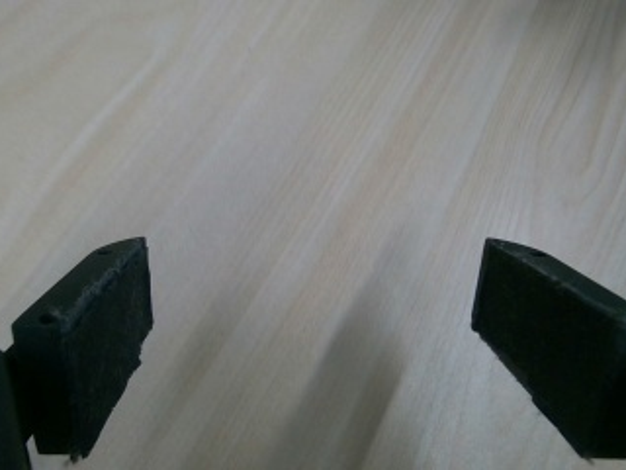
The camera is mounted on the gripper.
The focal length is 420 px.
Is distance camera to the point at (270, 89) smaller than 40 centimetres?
Yes
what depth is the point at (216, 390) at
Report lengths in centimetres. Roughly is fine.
12 centimetres, roughly.
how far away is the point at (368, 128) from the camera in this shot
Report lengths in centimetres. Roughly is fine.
I'd say 16 centimetres.
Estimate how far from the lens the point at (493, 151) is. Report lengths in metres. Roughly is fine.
That's 0.16 metres.
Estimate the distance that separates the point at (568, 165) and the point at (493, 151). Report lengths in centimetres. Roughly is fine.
Roughly 3 centimetres in a straight line.
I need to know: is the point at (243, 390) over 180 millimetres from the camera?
No
